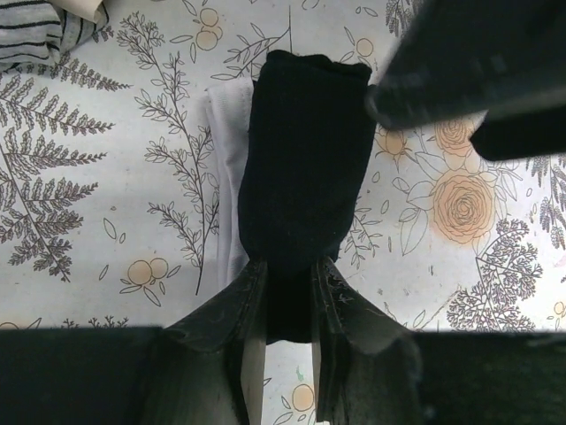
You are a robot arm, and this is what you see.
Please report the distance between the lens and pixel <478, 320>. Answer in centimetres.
20.3
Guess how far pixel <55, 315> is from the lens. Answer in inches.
6.1
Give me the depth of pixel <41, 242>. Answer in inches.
6.1
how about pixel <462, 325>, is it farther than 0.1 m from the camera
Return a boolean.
True
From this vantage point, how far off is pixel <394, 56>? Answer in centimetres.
8.3
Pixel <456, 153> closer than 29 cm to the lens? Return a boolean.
True
